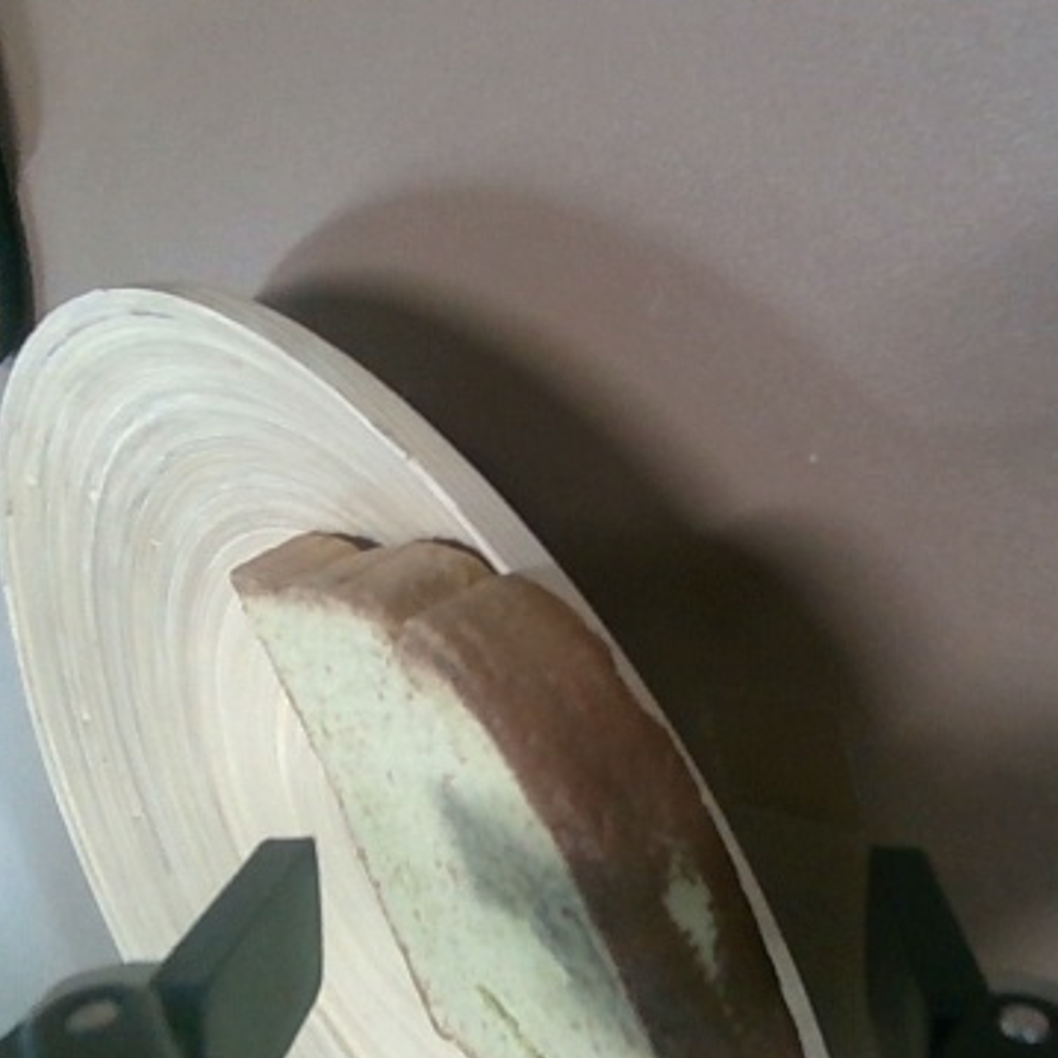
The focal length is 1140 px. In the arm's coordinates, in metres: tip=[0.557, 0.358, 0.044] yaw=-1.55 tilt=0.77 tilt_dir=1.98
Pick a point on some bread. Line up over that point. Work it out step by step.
Bread: pixel (523, 859)
Spot straight below the gripper: (601, 894)
Offset right in the image ≈ -0.005 m
Offset up in the image ≈ 0.010 m
Image right, in the arm's axes = (cos(yaw), sin(yaw)) = (cos(-1.55), sin(-1.55)) = (0.021, -1.000)
Image up, in the arm's axes = (-sin(yaw), cos(yaw)) = (1.000, 0.021)
Move = offset right * image right + offset up * image up = -0.005 * (0.021, -1.000) + 0.010 * (1.000, 0.021) = (0.010, 0.005) m
Target = tip + move = (0.557, 0.358) + (0.010, 0.005) = (0.567, 0.363) m
Distance to move = sqrt(0.010^2 + 0.005^2) = 0.011 m
Lined up to begin with (within 0.02 m)? 0.011 < 0.02, so yes
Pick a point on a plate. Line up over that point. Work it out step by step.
Plate: pixel (139, 534)
Spot straight below the gripper: (601, 894)
Offset right in the image ≈ -0.188 m
Offset up in the image ≈ -0.005 m (measured parallel to the ground, though from here the point appears above the landing spot)
Image right, in the arm's axes = (cos(yaw), sin(yaw)) = (cos(-1.55), sin(-1.55)) = (0.021, -1.000)
Image up, in the arm's axes = (-sin(yaw), cos(yaw)) = (1.000, 0.021)
Move = offset right * image right + offset up * image up = -0.188 * (0.021, -1.000) + (-0.005) * (1.000, 0.021) = (-0.009, 0.188) m
Target = tip + move = (0.557, 0.358) + (-0.009, 0.188) = (0.548, 0.546) m
Distance to move = sqrt((-0.009)^2 + 0.188^2) = 0.188 m
Lined up to begin with (within 0.02 m)? 0.188 >= 0.02, so no
